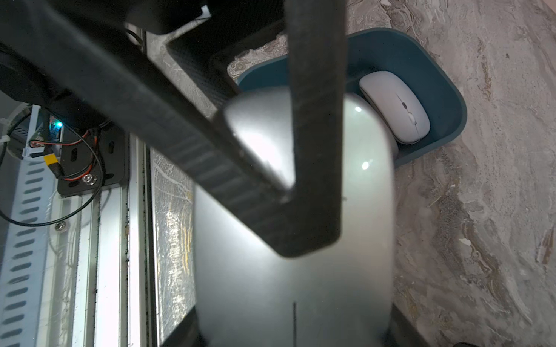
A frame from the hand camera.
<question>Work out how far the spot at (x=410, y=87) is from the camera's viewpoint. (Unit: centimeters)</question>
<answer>33.0</answer>
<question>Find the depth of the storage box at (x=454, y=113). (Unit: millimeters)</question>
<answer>275</answer>
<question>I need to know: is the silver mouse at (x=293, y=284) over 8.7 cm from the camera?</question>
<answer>no</answer>
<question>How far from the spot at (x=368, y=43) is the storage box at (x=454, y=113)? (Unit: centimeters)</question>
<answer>13.4</answer>
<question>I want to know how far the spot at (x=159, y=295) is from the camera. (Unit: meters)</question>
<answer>0.262</answer>
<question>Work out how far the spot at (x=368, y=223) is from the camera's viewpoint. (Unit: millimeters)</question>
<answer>65</answer>
